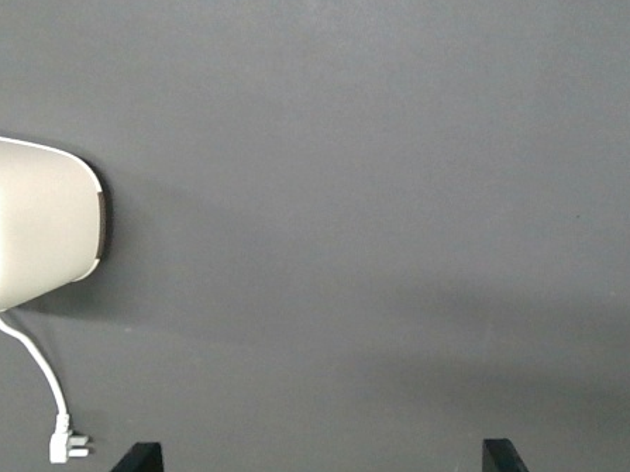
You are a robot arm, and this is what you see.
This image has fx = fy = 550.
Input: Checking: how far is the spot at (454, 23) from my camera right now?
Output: About 488mm.
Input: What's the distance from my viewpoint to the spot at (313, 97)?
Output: About 524mm.
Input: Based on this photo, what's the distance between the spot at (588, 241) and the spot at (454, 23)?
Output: About 237mm.
